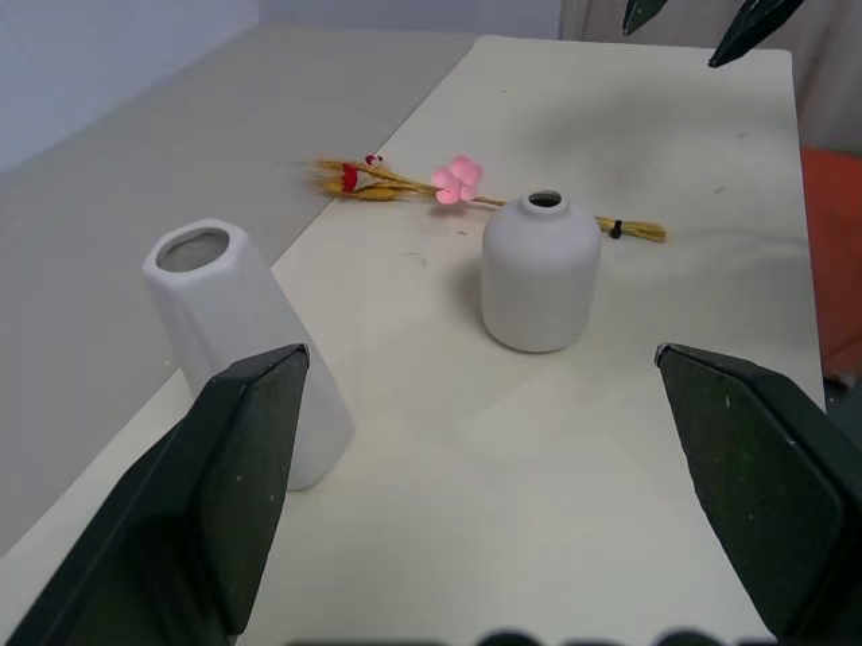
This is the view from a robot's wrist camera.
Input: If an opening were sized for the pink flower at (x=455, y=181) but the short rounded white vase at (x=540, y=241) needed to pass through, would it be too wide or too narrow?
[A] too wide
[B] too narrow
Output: [B] too narrow
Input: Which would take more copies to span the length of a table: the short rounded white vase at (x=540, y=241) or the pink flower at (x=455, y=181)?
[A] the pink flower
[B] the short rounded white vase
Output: [A] the pink flower
